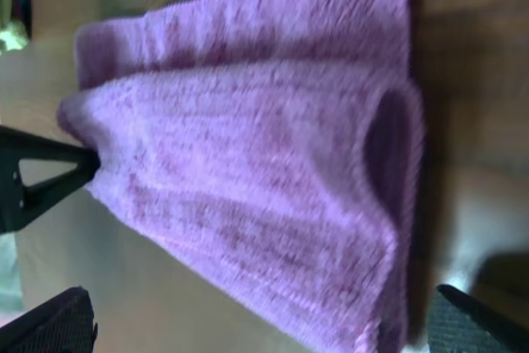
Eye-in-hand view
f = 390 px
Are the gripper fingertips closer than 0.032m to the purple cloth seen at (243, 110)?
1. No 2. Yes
1.
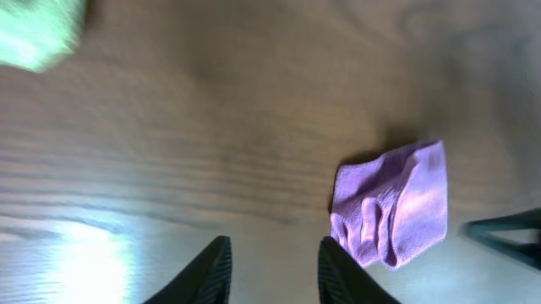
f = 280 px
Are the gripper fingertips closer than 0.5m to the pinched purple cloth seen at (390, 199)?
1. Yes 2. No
1.
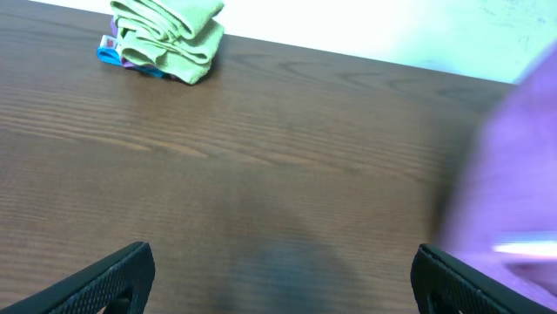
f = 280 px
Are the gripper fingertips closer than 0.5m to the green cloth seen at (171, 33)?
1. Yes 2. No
1.
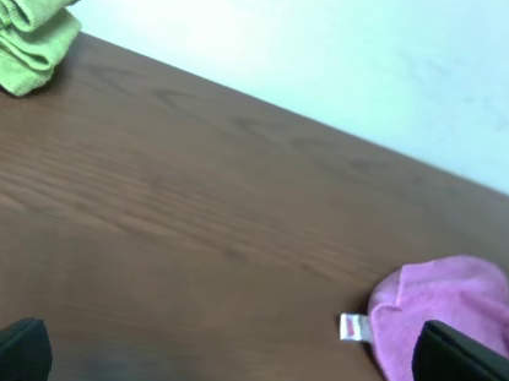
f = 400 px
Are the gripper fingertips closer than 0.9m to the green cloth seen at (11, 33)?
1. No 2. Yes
2.
